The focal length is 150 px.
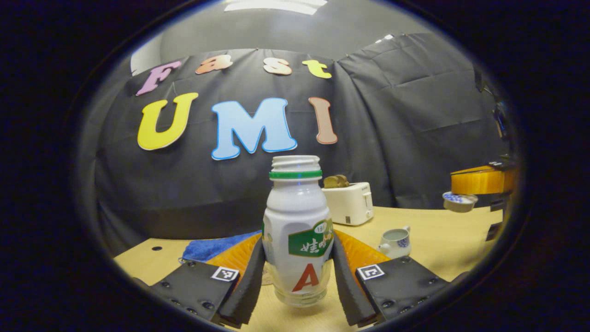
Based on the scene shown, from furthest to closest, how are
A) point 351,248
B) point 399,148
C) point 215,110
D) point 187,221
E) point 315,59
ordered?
point 315,59 → point 399,148 → point 215,110 → point 187,221 → point 351,248

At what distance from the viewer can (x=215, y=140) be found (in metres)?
0.554

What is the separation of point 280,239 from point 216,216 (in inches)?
22.62

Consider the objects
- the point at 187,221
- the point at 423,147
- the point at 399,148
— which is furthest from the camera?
the point at 399,148

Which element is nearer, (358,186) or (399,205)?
(358,186)

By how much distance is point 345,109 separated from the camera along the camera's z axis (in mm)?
933

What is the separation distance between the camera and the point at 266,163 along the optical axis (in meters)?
0.626

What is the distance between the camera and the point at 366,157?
87.3 centimetres

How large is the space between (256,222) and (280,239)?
56.4cm

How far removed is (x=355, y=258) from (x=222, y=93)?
83.7 centimetres

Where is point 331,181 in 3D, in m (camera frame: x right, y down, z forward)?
(0.139, 0.061, 0.625)

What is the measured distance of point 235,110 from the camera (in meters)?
0.601

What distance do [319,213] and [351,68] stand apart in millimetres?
1440

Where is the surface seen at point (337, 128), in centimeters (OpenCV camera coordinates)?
(23.9, -28.5, 87.4)

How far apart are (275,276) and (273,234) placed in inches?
2.34

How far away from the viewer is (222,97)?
1.939 ft

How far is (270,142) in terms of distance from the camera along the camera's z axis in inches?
25.37

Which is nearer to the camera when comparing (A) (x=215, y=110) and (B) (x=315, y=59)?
(A) (x=215, y=110)

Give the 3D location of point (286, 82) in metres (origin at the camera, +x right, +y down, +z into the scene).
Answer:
(-0.072, -0.591, 0.754)

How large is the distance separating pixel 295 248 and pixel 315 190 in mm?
49

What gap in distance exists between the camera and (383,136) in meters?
0.860

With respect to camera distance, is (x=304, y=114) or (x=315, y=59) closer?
(x=304, y=114)

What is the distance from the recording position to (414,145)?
0.712 meters
